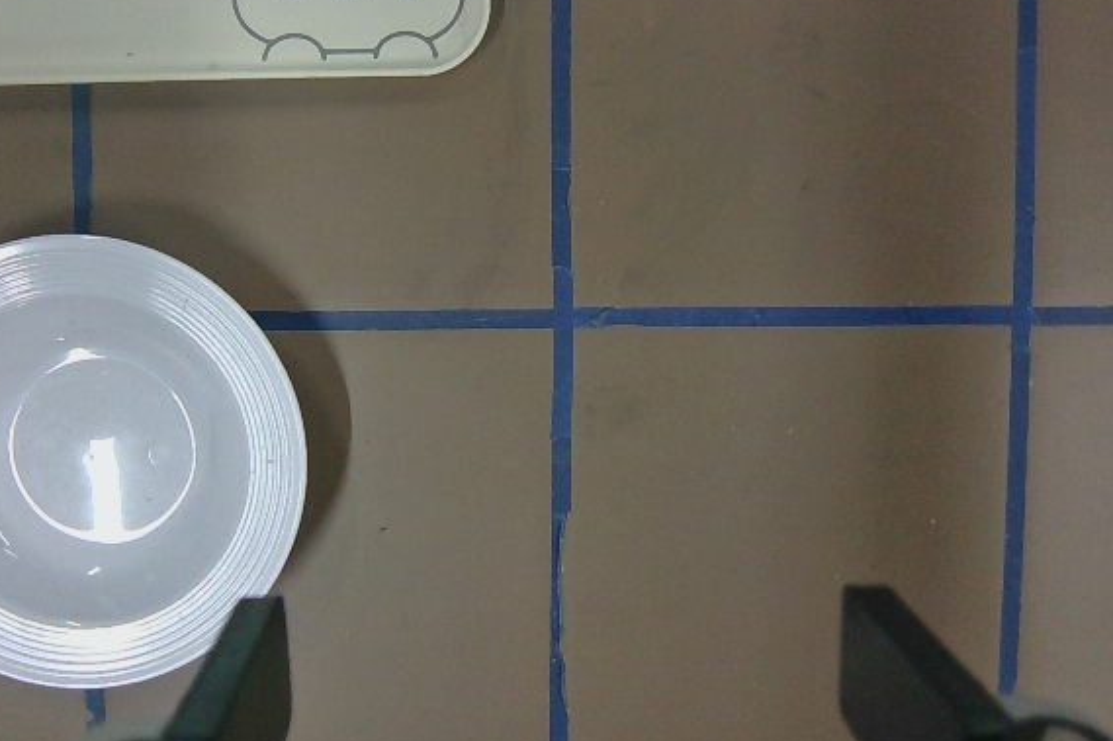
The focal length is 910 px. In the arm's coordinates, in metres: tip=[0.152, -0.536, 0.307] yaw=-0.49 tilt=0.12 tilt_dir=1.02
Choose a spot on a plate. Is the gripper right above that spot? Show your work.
Plate: at (85, 435)
Spot straight below the gripper: (512, 400)
Error right in the picture ≈ -0.221 m
Error up in the picture ≈ -0.013 m
Picture right, in the arm's axes = (cos(yaw), sin(yaw)) = (cos(-0.49), sin(-0.49)) = (0.882, -0.471)
Picture up, in the arm's axes = (-sin(yaw), cos(yaw)) = (0.471, 0.882)
Move = error right * picture right + error up * picture up = -0.221 * (0.882, -0.471) + (-0.013) * (0.471, 0.882) = (-0.201, 0.093) m
New position = tip + move = (0.152, -0.536) + (-0.201, 0.093) = (-0.049, -0.443) m
Distance to move = sqrt((-0.201)^2 + 0.093^2) = 0.221 m
Lined up (within 0.02 m)? 0.221 >= 0.02, so no
